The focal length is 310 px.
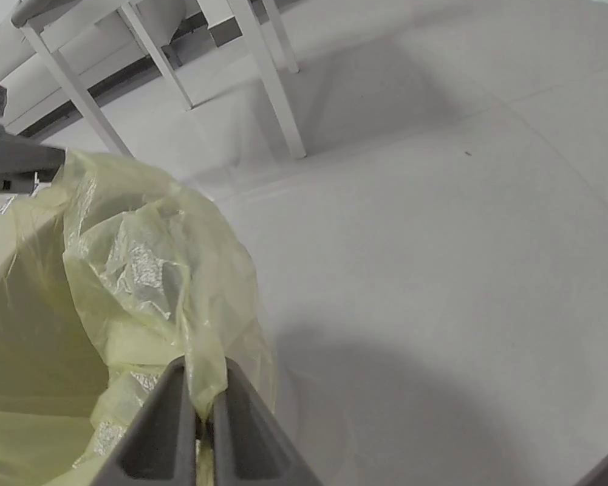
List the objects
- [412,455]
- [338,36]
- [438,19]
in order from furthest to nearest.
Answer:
1. [338,36]
2. [438,19]
3. [412,455]

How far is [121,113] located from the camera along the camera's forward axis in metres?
1.039

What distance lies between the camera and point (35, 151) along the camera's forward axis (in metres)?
0.132

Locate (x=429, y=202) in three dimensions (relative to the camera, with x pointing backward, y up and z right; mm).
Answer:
(-421, 49, 167)

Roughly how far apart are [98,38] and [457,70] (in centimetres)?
129.7

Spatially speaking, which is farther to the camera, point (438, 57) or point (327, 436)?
point (438, 57)

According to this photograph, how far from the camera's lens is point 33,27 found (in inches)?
11.37

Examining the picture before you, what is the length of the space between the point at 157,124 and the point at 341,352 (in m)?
0.846

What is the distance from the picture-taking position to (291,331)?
0.362m

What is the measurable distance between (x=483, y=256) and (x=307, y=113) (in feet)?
1.432

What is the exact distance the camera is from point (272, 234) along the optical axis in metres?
0.460

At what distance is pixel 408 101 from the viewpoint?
562 mm

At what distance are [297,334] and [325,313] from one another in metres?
0.039

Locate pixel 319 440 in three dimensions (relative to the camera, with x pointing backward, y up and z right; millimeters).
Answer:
(-286, -186, 24)

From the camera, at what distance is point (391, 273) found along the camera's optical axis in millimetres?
378

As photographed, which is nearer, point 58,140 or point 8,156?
point 8,156

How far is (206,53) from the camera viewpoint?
1.179m

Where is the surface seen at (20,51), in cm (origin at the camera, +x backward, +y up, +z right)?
(-113.3, 114.5, -163.1)

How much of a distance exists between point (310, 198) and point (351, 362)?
247 millimetres

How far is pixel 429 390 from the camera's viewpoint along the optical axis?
0.293m

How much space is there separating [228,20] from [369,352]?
1355 mm

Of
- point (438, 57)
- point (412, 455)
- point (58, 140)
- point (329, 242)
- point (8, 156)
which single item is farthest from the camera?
point (58, 140)

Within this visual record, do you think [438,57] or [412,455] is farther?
[438,57]
